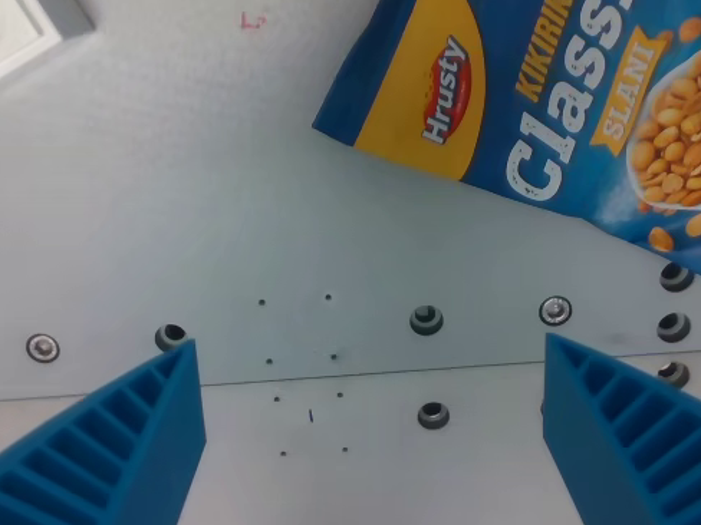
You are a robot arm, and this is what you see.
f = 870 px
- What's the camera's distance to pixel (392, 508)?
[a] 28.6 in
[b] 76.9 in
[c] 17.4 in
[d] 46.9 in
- c
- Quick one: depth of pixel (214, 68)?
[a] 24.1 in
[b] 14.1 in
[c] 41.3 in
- b
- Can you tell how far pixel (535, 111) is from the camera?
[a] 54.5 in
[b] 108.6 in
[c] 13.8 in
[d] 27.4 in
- c
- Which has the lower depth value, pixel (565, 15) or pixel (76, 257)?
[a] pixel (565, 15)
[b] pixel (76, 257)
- a
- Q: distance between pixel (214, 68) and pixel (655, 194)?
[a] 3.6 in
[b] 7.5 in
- b
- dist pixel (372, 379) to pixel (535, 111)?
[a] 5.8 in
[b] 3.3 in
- a
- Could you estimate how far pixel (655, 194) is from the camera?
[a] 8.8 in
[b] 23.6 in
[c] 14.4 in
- c
